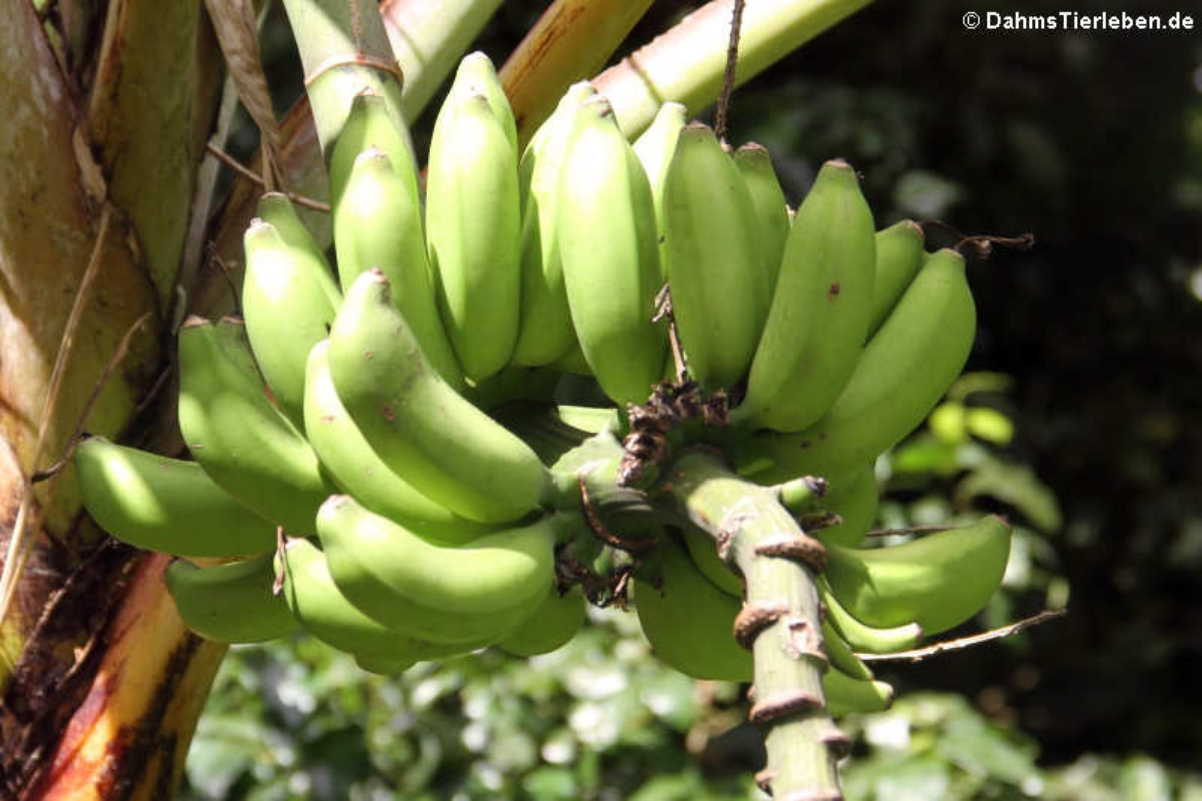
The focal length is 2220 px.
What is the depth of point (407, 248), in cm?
90.1
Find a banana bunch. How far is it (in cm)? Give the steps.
Position in the image: (511, 325)
Endpoints: (75, 453), (962, 362)
Size in pixels = sqrt((962 - 75)**2 + (453 - 362)**2) = 892 px
Real size ~ 36.4 cm
Distance = focal length * real size / size in pixels = 2220 * 36.4 / 892 = 90.6 cm
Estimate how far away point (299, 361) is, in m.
0.895
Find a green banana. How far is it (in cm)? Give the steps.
Position in the image: (474, 227)
Endpoints: (462, 65), (483, 377)
Size in pixels = sqrt((483 - 462)**2 + (377 - 65)**2) = 313 px
Real size ~ 13.1 cm
Distance = focal length * real size / size in pixels = 2220 * 13.1 / 313 = 92.9 cm
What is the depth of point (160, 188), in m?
1.114
